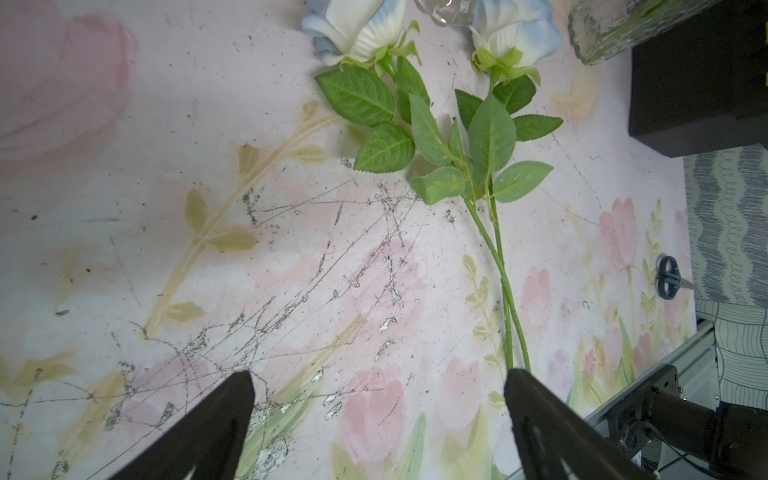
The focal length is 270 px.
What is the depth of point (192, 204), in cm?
17.1
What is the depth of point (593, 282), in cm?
36.7
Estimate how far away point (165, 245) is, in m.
0.17
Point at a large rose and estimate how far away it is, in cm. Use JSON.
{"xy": [353, 27], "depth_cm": 17.4}
